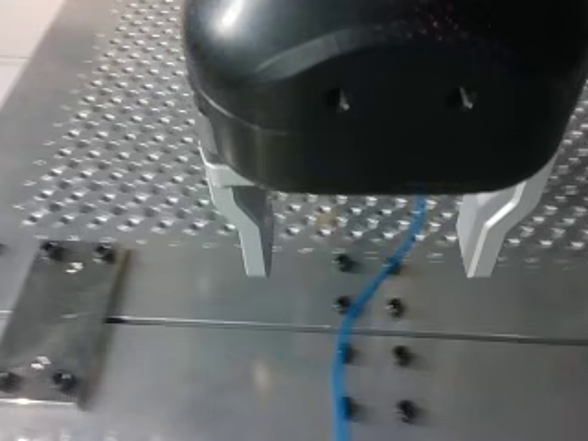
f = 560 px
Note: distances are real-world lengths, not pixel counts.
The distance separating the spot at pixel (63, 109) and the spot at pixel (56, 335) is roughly 20 cm.
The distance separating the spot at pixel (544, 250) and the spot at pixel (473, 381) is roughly 11 cm.
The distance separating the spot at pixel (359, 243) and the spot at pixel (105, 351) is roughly 16 cm.
